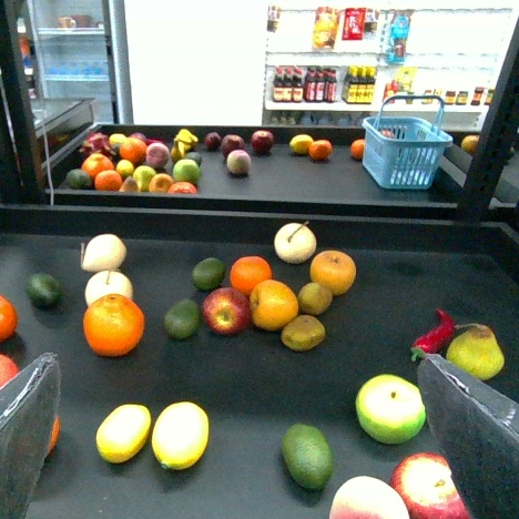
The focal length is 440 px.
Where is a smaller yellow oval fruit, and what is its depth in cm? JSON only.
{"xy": [123, 433], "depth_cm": 54.3}
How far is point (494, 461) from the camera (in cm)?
7.8
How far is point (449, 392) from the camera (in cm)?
9.0
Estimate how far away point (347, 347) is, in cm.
72.9
